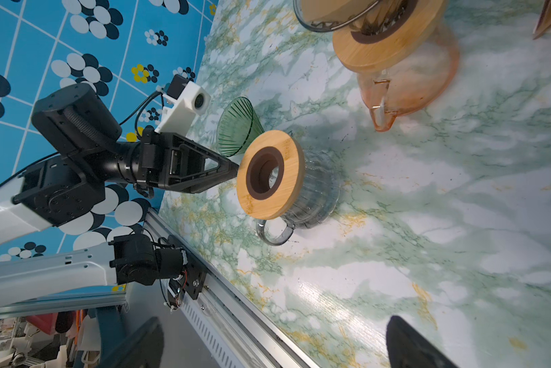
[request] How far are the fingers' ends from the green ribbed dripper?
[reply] 35.4cm.
